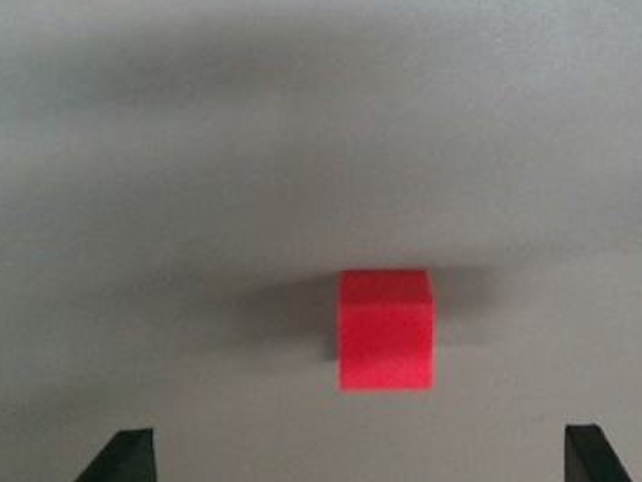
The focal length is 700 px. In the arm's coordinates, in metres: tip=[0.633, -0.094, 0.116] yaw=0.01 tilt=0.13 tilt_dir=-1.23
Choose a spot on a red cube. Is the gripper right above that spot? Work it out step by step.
Red cube: pixel (388, 328)
Going straight down, the gripper lands at: (365, 279)
Offset right in the picture ≈ 0.009 m
Offset up in the picture ≈ -0.014 m
Picture right, in the arm's axes = (cos(yaw), sin(yaw)) = (cos(0.01), sin(0.01)) = (1.000, 0.010)
Picture up, in the arm's axes = (-sin(yaw), cos(yaw)) = (-0.010, 1.000)
Move = offset right × picture right + offset up × picture up = 0.009 × (1.000, 0.010) + (-0.014) × (-0.010, 1.000) = (0.009, -0.014) m
New position = tip + move = (0.633, -0.094) + (0.009, -0.014) = (0.642, -0.108) m
Length of the move = √(0.009² + (-0.014)²) = 0.017 m
Lined up (within 0.02 m)? 0.017 < 0.02, so yes
